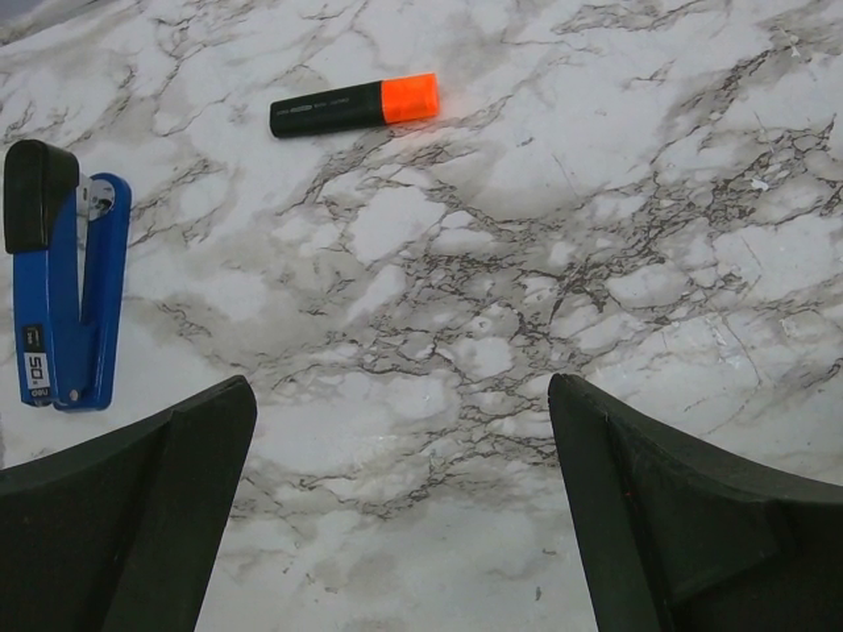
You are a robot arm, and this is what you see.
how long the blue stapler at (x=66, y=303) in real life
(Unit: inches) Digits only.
5.7
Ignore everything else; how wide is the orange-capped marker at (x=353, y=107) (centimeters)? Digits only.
2.4
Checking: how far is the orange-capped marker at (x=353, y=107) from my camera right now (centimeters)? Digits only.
30.8
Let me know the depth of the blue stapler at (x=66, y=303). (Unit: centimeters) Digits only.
28.3
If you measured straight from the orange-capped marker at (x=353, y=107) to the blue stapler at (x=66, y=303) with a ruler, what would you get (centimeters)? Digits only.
19.7
